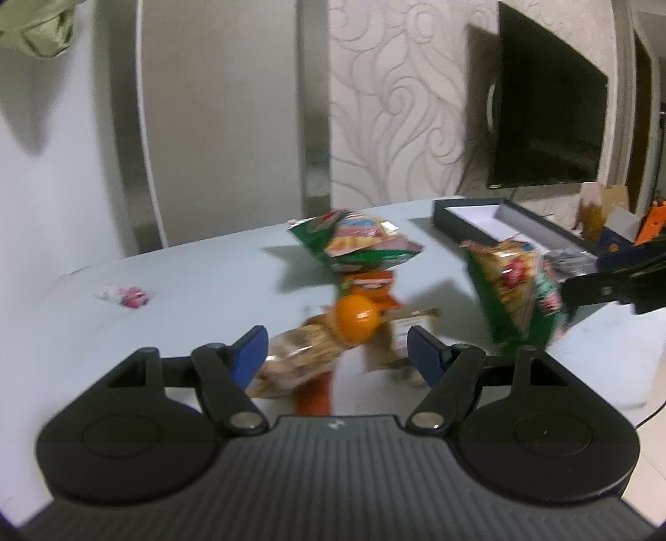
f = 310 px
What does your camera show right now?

Your black gripper is facing a white table with colourful snack bags, a round orange object, some small packets and an open dark-rimmed box, with a screen on the patterned wall behind.

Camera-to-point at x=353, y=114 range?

599 mm

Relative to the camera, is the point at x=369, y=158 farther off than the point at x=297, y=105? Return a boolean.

True

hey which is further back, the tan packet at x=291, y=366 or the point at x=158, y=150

The point at x=158, y=150

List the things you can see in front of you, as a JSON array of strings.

["white table", "green, red and yellow snack bags", "small orange-red packet", "round orange object", "crinkly clear and tan package", "small tan packet", "small pink and white wrapped item", "open box with a dark rim", "wall-mounted screen", "patterned wall", "black gripper"]

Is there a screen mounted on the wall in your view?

Yes, there is.

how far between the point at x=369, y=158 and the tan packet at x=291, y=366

562 mm

